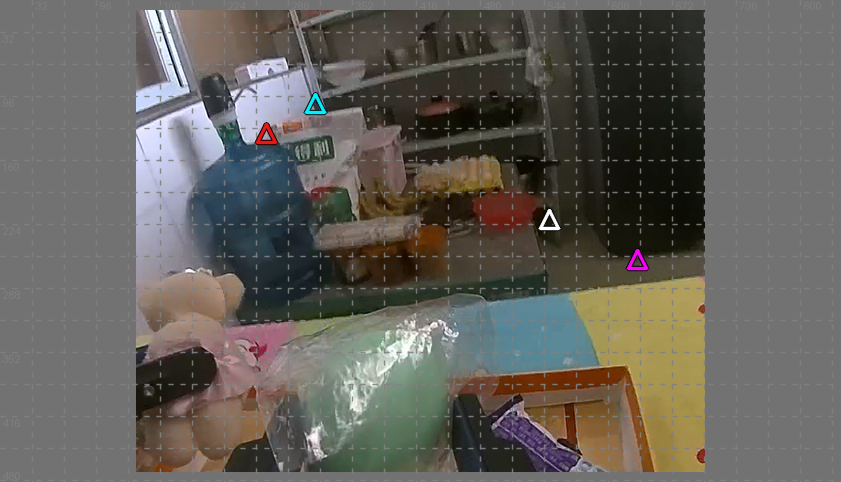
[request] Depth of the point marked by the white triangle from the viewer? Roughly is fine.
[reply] ~199 cm.
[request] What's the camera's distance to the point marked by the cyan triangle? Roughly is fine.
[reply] ~182 cm.
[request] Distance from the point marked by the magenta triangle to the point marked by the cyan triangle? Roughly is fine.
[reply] ~162 cm.
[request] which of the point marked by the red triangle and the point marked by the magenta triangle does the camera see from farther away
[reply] The point marked by the magenta triangle.
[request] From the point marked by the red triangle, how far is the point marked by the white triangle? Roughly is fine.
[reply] ~135 cm.
